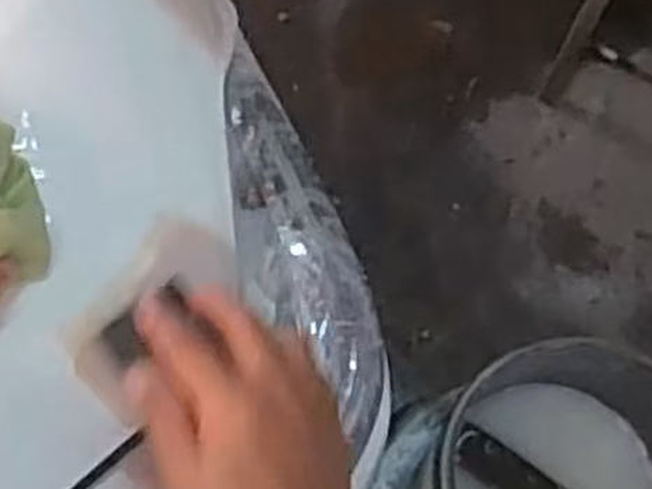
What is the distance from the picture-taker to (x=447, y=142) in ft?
5.656

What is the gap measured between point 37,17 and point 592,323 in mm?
1230

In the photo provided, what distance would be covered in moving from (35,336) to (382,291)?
1.148 m

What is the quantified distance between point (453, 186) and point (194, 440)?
1267 mm

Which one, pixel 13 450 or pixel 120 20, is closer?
pixel 13 450

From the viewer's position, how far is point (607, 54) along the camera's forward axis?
181.3 centimetres

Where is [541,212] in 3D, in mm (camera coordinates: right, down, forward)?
(339, -47, 1706)

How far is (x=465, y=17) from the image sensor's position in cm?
182.5

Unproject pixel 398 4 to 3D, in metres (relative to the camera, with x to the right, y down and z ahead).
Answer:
(0.118, -0.399, 1.820)

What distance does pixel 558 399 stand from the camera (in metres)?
0.946

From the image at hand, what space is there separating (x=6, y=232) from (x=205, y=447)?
0.135 m

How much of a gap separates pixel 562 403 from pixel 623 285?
76.6 centimetres

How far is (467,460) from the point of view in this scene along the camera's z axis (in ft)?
3.082

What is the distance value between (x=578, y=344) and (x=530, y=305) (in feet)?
2.574

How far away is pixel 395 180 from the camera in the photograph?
1673 millimetres

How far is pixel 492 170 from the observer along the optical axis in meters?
1.719

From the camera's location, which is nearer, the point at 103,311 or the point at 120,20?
the point at 103,311

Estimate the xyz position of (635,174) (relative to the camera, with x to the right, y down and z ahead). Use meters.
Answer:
(0.491, -0.107, 1.734)

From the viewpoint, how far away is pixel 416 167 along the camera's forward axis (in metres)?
1.693

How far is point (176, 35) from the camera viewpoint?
658 mm
